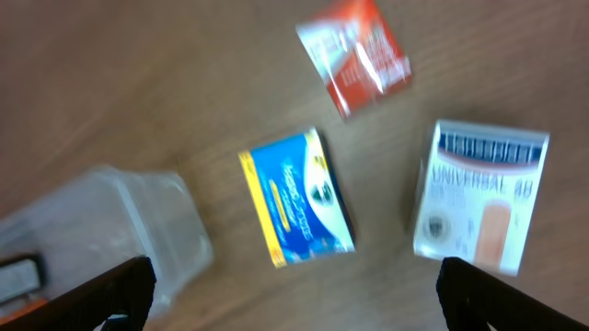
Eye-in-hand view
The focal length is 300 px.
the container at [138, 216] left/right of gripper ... Left.
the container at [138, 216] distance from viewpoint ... 24.8 cm.
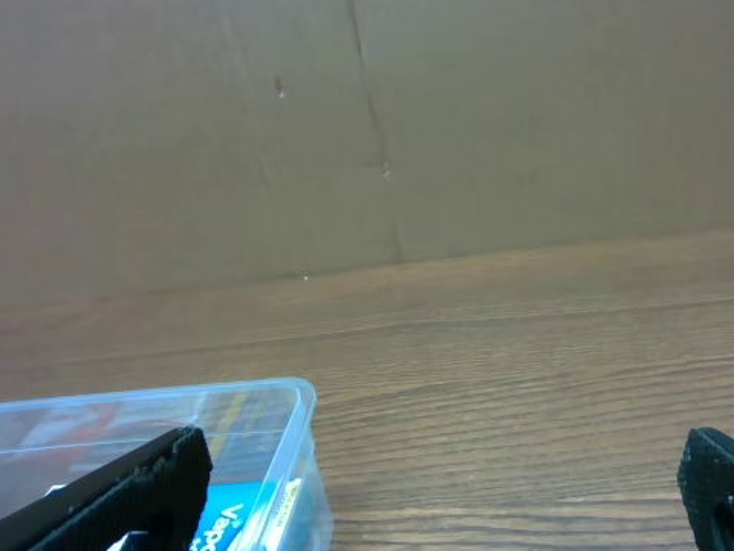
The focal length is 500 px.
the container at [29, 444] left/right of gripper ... Left.
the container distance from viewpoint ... 30.4 cm.
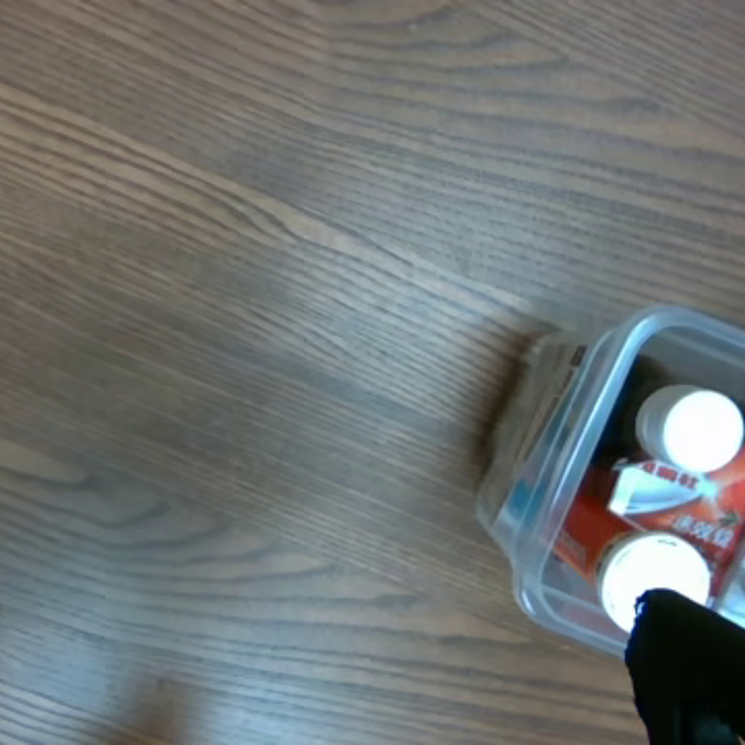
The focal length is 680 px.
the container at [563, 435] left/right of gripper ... Right.
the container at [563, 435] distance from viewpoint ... 26.0 cm.
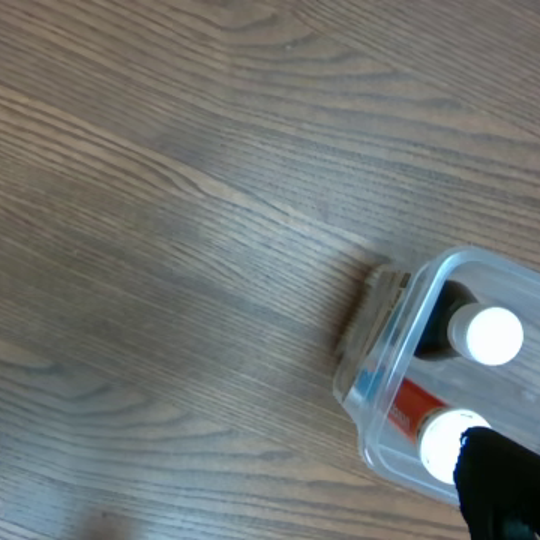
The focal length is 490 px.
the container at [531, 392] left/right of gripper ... Right.
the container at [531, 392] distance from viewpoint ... 36.9 cm.
